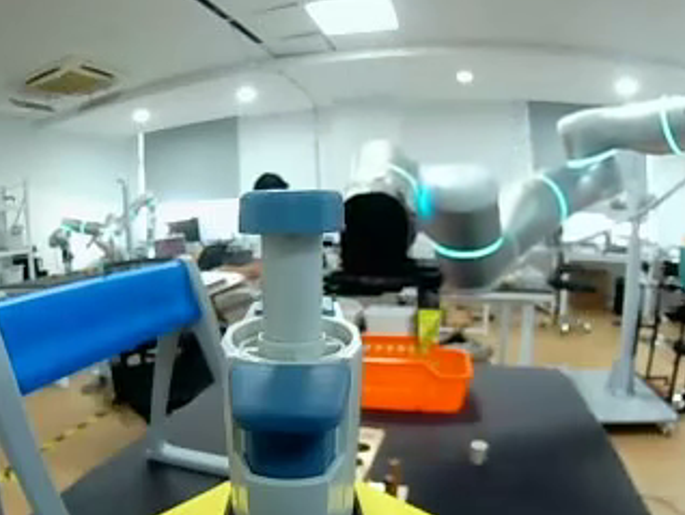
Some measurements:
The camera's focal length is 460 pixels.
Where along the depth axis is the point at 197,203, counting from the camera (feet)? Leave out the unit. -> 20.1
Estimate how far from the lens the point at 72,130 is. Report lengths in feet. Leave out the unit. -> 16.8
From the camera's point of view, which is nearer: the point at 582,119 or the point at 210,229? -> point at 582,119
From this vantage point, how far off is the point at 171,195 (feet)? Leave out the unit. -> 20.3
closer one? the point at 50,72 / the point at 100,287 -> point at 100,287
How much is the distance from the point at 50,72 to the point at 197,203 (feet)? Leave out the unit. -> 10.0
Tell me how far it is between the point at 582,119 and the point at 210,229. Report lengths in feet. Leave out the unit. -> 19.2
